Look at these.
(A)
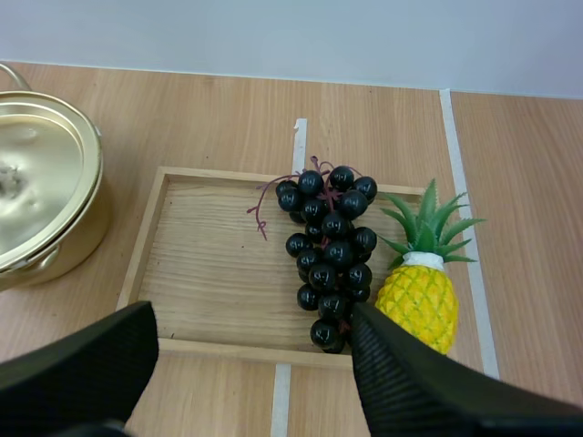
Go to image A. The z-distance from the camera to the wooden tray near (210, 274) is 30 cm.
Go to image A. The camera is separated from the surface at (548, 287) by 31 cm.
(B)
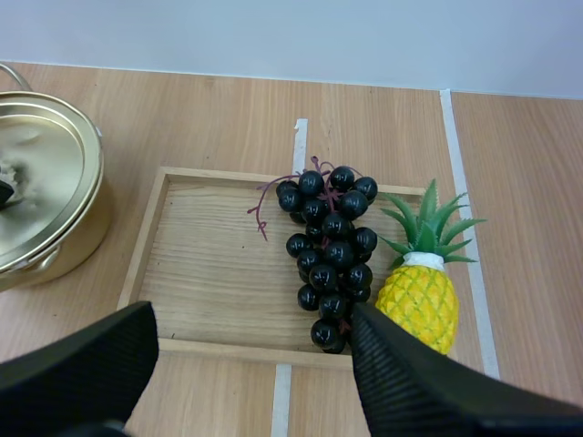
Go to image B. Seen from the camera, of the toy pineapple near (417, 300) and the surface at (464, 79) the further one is the surface at (464, 79).
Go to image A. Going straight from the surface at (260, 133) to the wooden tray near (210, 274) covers 16 cm.
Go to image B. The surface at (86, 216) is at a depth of 27 cm.
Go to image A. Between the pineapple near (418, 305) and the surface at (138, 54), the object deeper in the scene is the surface at (138, 54).
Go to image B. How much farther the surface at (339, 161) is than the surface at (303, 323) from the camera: 8 cm.
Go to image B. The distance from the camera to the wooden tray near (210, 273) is 30 cm.
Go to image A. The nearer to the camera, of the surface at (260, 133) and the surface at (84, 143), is the surface at (84, 143).
